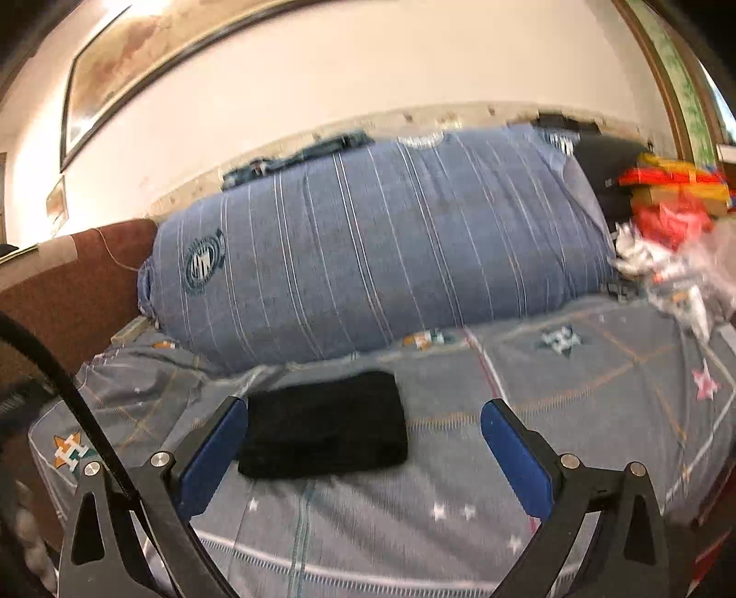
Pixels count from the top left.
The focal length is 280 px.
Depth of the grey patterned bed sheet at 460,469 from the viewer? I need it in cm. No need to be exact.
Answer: 25 cm
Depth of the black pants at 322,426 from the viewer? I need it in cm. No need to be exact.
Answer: 29 cm
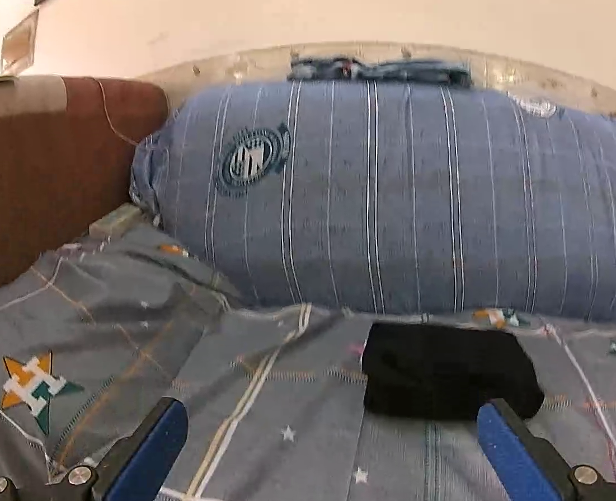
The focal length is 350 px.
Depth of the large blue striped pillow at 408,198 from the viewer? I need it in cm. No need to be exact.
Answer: 60 cm
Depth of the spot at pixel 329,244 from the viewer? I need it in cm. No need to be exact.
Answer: 62 cm
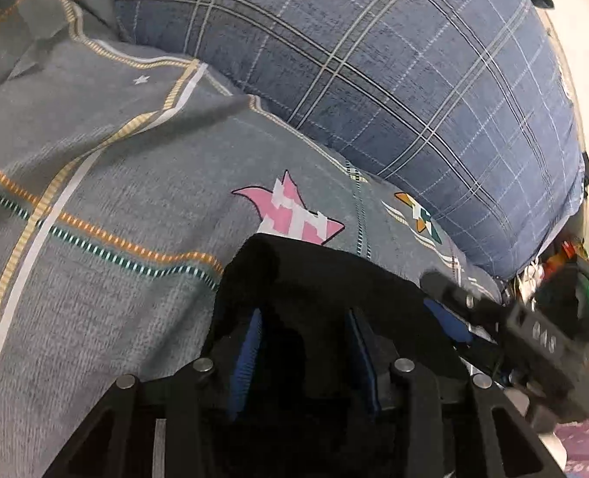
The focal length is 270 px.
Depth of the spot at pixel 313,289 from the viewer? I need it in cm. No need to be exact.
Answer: 13 cm
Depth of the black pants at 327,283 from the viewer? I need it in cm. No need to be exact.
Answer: 13 cm
